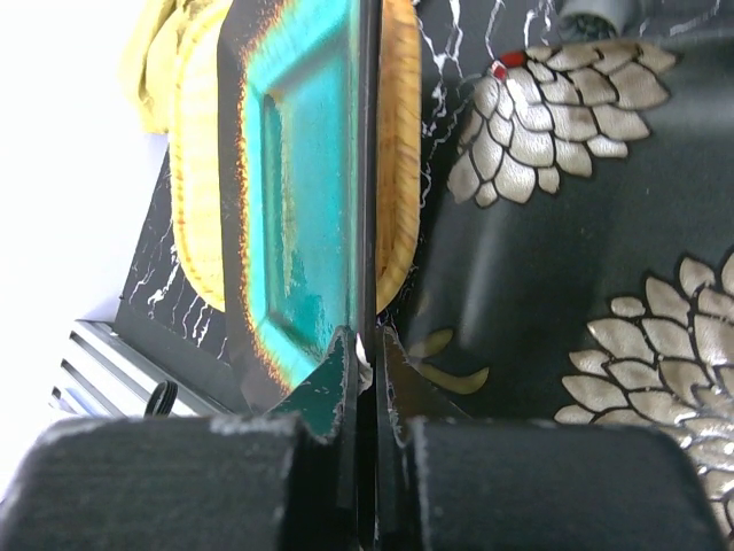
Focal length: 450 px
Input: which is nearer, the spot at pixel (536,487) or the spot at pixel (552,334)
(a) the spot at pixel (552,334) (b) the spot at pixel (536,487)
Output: b
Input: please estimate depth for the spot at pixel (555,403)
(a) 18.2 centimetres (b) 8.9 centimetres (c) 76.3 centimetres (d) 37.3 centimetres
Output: a
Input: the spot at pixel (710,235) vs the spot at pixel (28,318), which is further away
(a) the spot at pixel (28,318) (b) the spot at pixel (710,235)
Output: a
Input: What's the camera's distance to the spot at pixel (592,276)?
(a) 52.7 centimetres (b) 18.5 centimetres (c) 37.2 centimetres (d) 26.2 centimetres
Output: b
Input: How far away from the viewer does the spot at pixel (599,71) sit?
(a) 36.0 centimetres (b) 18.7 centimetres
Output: b
